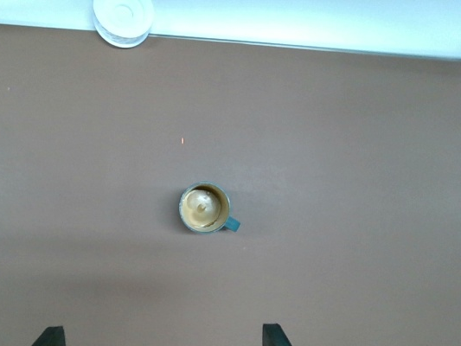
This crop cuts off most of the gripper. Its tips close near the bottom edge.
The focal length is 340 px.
Operator: Do we move right or left to line up with the handle at column 231, row 224?
Robot: right
Operator: How much reach is still needed along the approach axis to get level with the handle at column 231, row 224? Answer in centimetres. Round it. Just the number.
Robot: 44
